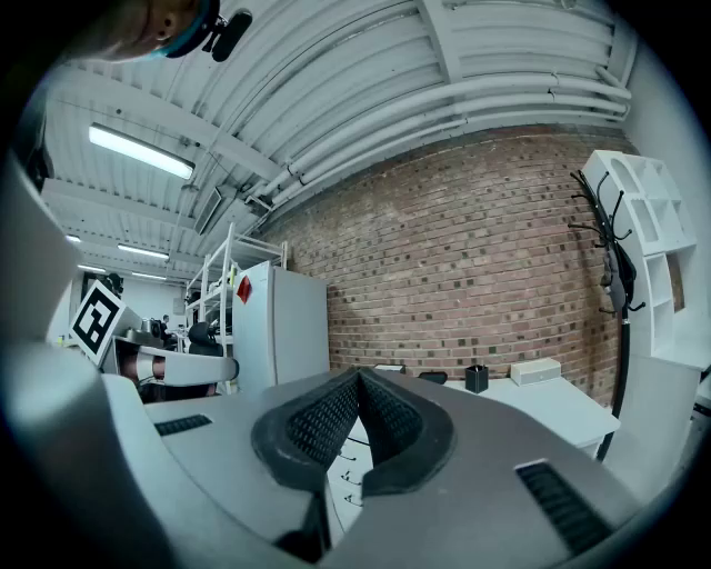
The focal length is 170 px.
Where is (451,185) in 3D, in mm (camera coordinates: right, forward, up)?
(664, 1013, 720)

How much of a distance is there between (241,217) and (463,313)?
258.5 cm

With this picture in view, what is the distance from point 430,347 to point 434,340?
0.051 metres

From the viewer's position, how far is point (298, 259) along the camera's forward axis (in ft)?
5.440

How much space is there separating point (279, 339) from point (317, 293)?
0.444 meters

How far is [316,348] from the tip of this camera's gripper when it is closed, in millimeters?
1150

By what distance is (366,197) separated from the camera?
53.37 inches

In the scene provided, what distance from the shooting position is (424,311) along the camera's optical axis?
101.8cm

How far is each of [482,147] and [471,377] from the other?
160.3cm

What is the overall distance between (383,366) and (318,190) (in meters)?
1.809

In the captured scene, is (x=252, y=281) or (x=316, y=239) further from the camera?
(x=316, y=239)

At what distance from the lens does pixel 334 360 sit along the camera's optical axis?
129.2cm

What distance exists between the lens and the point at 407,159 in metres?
1.212

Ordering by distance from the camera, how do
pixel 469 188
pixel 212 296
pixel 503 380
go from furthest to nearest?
pixel 212 296, pixel 469 188, pixel 503 380

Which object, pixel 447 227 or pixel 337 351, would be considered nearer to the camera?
pixel 447 227

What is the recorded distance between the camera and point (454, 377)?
2.843 feet

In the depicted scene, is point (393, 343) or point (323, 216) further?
point (323, 216)

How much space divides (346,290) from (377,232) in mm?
515

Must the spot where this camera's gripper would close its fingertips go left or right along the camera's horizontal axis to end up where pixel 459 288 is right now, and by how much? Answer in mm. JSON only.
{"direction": "right", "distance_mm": 617}

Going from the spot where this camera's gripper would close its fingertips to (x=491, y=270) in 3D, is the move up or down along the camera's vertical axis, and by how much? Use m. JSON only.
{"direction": "up", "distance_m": 0.139}

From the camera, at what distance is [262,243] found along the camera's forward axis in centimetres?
152.4

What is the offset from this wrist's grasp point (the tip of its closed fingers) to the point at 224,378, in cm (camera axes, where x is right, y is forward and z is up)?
(-13.1, 2.6, -4.3)

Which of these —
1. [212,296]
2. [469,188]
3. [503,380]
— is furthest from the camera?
[212,296]

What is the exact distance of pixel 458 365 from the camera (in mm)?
871

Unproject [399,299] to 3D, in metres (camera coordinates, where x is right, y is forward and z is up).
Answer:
(0.271, 1.110, -0.098)

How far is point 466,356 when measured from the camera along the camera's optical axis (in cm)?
85.8

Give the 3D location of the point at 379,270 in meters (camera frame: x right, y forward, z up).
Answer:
(0.147, 1.209, 0.105)
